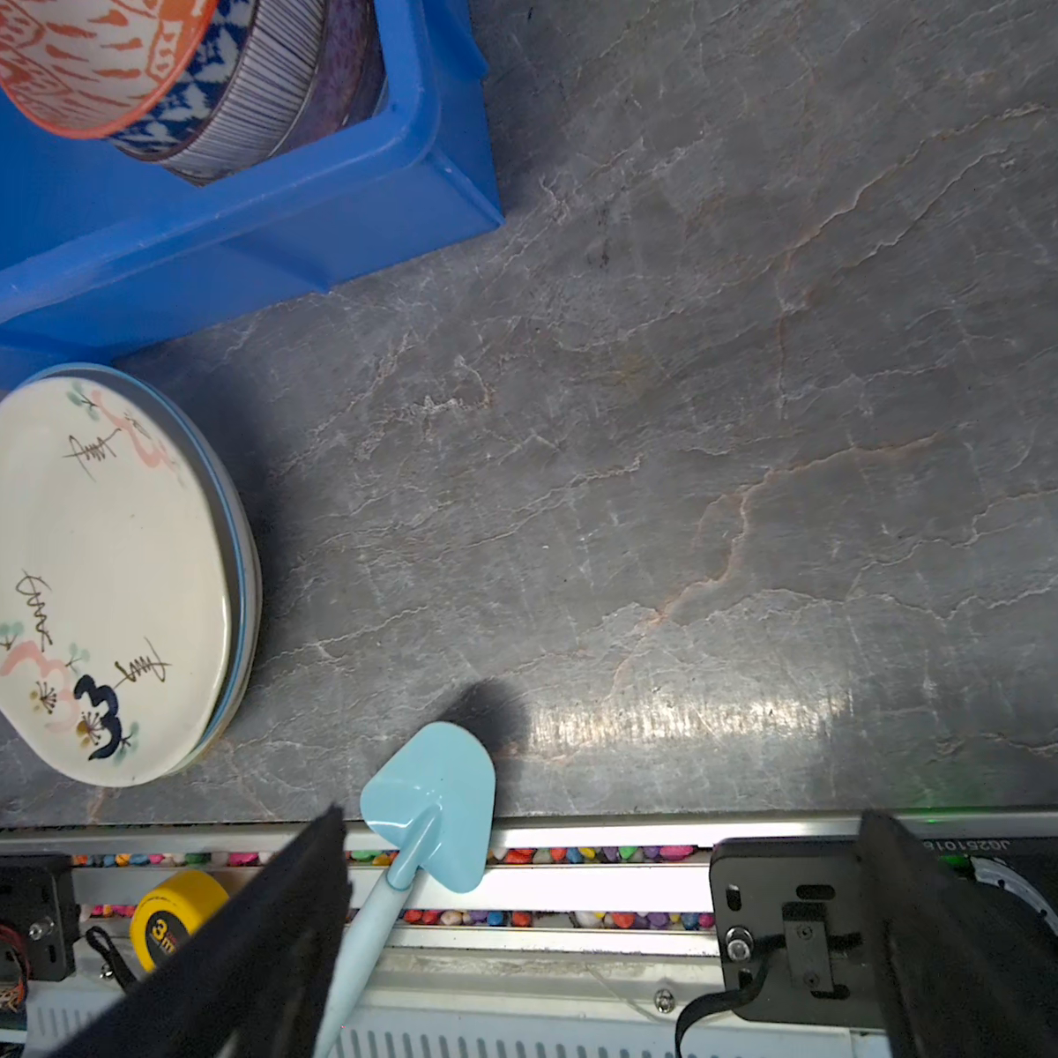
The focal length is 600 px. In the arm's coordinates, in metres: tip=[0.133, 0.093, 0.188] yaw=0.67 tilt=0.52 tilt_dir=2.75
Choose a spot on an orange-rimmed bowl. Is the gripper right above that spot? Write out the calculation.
Orange-rimmed bowl: at (84, 60)
Going straight down, the gripper lands at: (704, 624)
Error right in the picture ~ -0.210 m
Error up in the picture ~ 0.201 m
Picture right, in the arm's axes = (cos(yaw), sin(yaw)) = (cos(0.67), sin(0.67)) = (0.784, 0.621)
Picture up, in the arm's axes = (-sin(yaw), cos(yaw)) = (-0.621, 0.784)
Move = error right * picture right + error up * picture up = -0.210 * (0.784, 0.621) + 0.201 * (-0.621, 0.784) = (-0.289, 0.027) m
Target = tip + move = (0.133, 0.093) + (-0.289, 0.027) = (-0.156, 0.120) m
Distance to move = sqrt((-0.289)**2 + 0.027**2) = 0.290 m
Lined up (within 0.02 m)? 0.290 >= 0.02, so no
